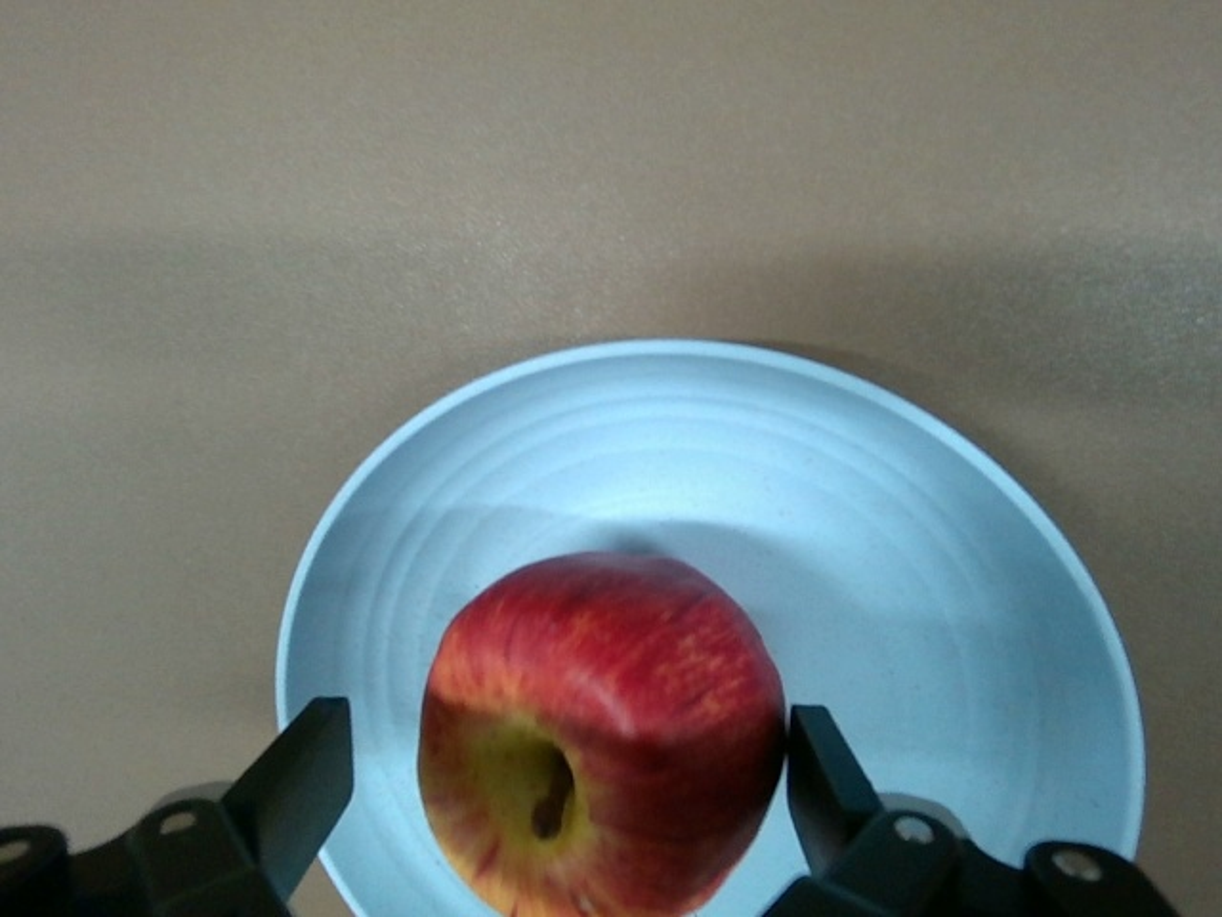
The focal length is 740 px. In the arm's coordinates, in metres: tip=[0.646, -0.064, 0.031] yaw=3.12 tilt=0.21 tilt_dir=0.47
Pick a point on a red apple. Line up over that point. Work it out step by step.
Red apple: at (602, 736)
Going straight down, the gripper lands at: (570, 746)
Error right in the image ≈ 0.014 m
Error up in the image ≈ 0.020 m
Image right, in the arm's axes = (cos(yaw), sin(yaw)) = (cos(3.12), sin(3.12)) = (-1.000, 0.022)
Image up, in the arm's axes = (-sin(yaw), cos(yaw)) = (-0.022, -1.000)
Move = error right * image right + error up * image up = 0.014 * (-1.000, 0.022) + 0.020 * (-0.022, -1.000) = (-0.014, -0.020) m
New position = tip + move = (0.646, -0.064) + (-0.014, -0.020) = (0.632, -0.084) m
Distance to move = sqrt((-0.014)^2 + (-0.020)^2) = 0.024 m
Lined up before moving (within 0.02 m)? 0.024 >= 0.02, so no
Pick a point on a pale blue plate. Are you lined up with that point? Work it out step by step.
Pale blue plate: at (898, 514)
Going straight down, the gripper lands at: (570, 746)
Error right in the image ≈ 0.070 m
Error up in the image ≈ 0.050 m
Image right, in the arm's axes = (cos(yaw), sin(yaw)) = (cos(3.12), sin(3.12)) = (-1.000, 0.022)
Image up, in the arm's axes = (-sin(yaw), cos(yaw)) = (-0.022, -1.000)
Move = error right * image right + error up * image up = 0.070 * (-1.000, 0.022) + 0.050 * (-0.022, -1.000) = (-0.071, -0.048) m
New position = tip + move = (0.646, -0.064) + (-0.071, -0.048) = (0.575, -0.112) m
Distance to move = sqrt((-0.071)^2 + (-0.048)^2) = 0.086 m
Lined up (within 0.02 m)? 0.086 >= 0.02, so no
